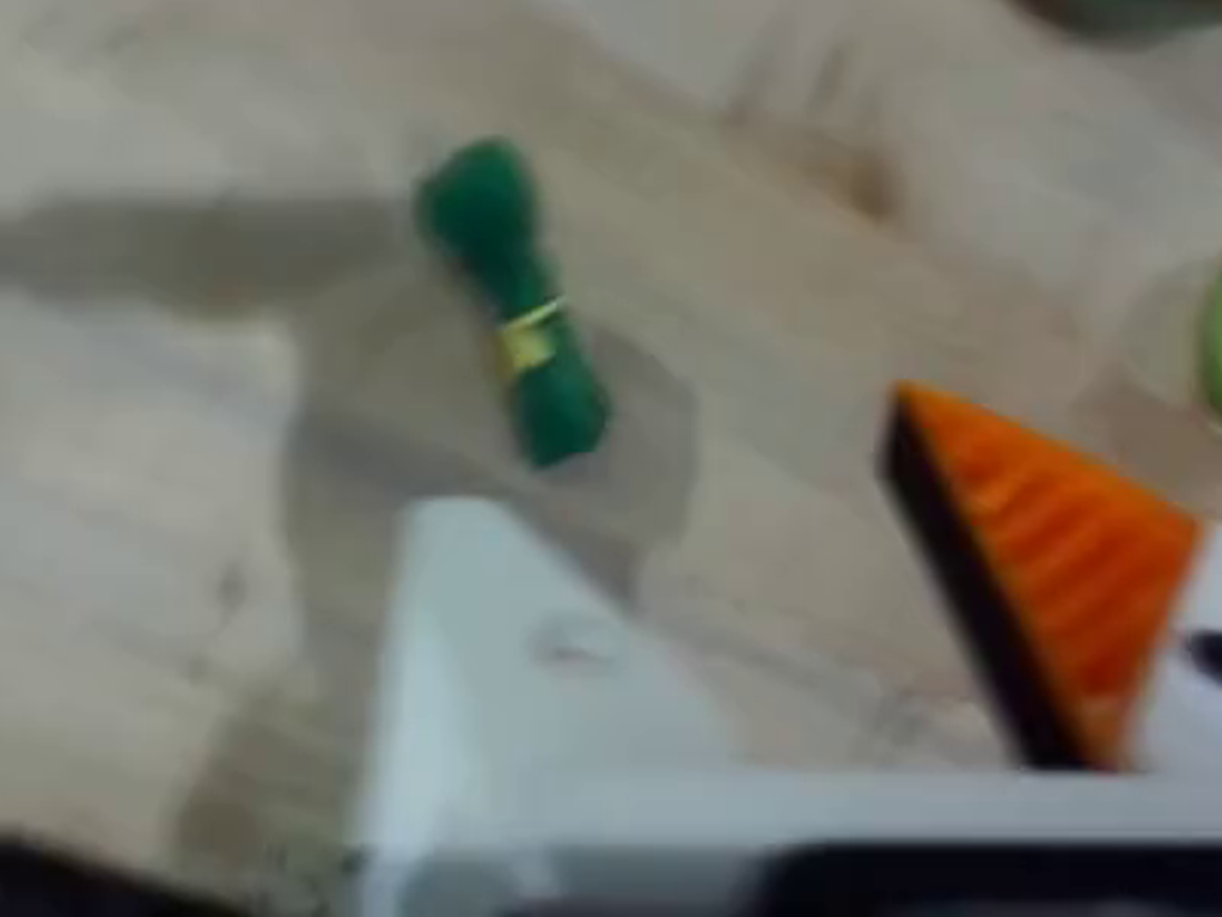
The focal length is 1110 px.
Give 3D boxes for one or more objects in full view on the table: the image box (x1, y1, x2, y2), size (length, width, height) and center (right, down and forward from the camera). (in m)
1. green thread bundle: [419, 138, 611, 468]; [0.099, 0.035, 0.022]; [-0.030, -0.048, 0.345] m

